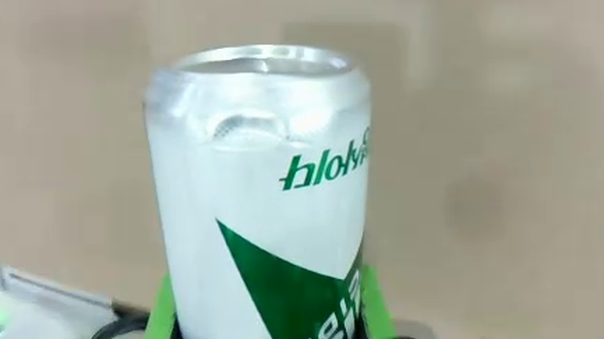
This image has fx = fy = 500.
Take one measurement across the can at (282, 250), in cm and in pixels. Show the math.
True size: about 4.3 cm
Edges: (166, 259), (359, 245)
Size in the image = sqrt((359 - 166)^2 + (259 - 245)^2) = 194 px
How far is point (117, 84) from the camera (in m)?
0.25
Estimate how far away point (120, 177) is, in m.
0.26
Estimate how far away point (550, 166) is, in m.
0.21
